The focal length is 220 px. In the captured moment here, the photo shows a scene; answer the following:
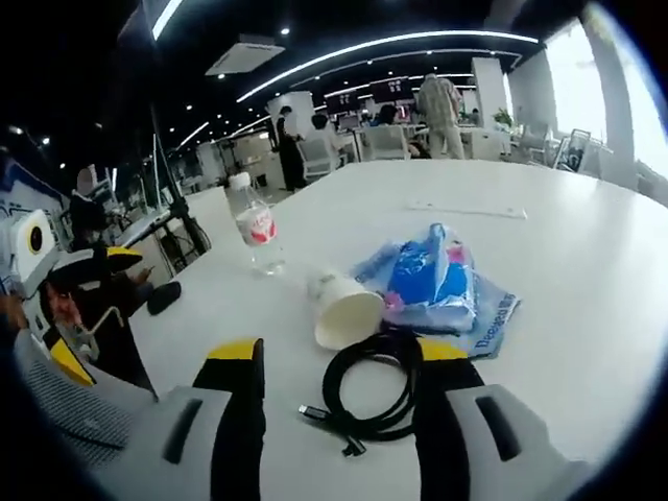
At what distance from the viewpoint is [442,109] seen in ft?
6.512

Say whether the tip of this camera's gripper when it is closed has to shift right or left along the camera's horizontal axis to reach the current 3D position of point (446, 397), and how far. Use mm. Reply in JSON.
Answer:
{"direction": "right", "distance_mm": 25}

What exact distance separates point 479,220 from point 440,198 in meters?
0.147

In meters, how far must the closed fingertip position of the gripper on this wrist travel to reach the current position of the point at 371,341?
0.089

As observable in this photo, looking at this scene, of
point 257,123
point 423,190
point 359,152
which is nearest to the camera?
point 423,190

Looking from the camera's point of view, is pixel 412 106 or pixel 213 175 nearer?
pixel 412 106

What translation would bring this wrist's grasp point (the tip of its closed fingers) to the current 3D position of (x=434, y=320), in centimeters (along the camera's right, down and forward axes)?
(8.2, 1.6, 6.1)

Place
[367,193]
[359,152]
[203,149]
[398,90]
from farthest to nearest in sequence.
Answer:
[203,149]
[359,152]
[398,90]
[367,193]

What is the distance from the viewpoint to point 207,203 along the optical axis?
5.623 ft

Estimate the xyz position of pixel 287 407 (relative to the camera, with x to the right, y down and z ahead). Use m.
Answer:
(-0.048, 0.154, 0.165)

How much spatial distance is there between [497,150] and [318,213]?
9.386ft

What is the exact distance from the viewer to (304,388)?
0.182m

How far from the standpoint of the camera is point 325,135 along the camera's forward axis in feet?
8.886

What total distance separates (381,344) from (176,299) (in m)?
0.412

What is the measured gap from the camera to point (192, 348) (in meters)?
0.246

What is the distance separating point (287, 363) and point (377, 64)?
6.041 meters

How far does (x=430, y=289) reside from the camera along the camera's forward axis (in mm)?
197

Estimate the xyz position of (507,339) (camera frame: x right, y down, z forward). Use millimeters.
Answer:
(177, 98, 163)

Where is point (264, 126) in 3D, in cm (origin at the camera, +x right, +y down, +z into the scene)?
(-203.6, -332.9, 528.2)

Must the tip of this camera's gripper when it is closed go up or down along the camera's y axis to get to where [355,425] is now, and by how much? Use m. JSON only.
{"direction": "down", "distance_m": 0.086}

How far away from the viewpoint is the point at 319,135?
2720 mm

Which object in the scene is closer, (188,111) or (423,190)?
(423,190)

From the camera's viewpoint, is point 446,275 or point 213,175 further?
point 213,175

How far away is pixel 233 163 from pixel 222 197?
428.0 centimetres

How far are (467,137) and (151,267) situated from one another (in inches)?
147.80

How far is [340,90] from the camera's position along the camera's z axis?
4937 mm

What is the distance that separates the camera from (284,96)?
15.573 ft
